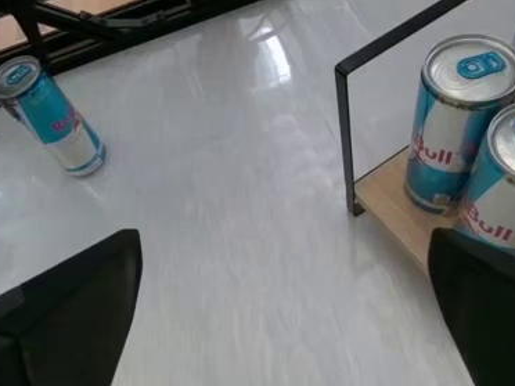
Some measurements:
The blue can located at 22,86 sits on which side of the fingers, left or right? Answer: left
How far is the blue can located at 22,86 beyond where the jaws currently end, along the gripper axis? I need it in inches. Answer: Around 12.2 in forward.
